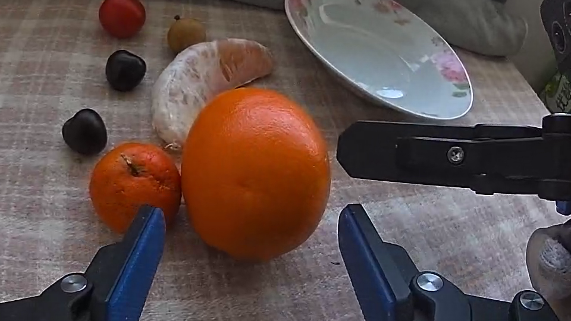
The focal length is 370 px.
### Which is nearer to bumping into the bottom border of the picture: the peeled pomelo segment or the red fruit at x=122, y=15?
The peeled pomelo segment

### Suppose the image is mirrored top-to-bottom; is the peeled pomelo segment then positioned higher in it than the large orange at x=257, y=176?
No

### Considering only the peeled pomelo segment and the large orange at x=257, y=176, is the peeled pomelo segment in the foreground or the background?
The background

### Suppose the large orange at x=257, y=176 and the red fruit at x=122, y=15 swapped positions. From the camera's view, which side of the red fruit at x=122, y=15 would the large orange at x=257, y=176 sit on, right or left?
Left

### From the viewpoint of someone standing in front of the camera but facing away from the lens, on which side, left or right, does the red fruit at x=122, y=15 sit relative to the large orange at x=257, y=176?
Left

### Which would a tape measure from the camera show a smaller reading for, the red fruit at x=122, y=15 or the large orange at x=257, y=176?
The large orange

